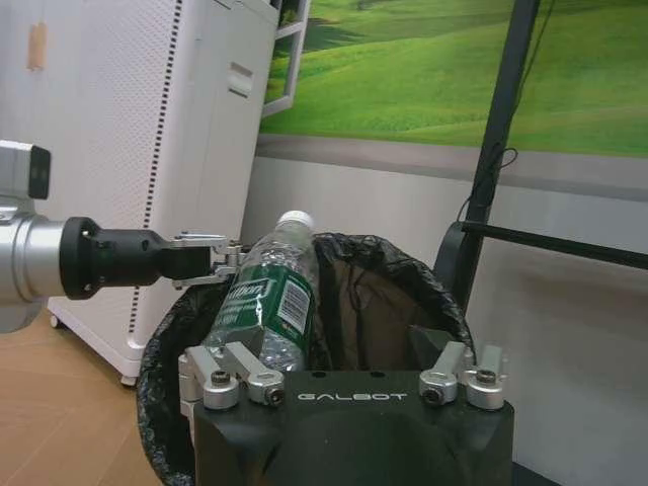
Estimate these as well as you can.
- more distant: the spot at <481, 341> or the spot at <611, 329>: The spot at <481, 341>
- viewer distance to the spot at <73, 366>: 107.8 cm
- the spot at <304, 107> distance from lens: 132.6 cm
- the spot at <572, 291> / the spot at <343, 220> distance: 62.5 cm
- depth of the spot at <108, 28>: 107.8 cm
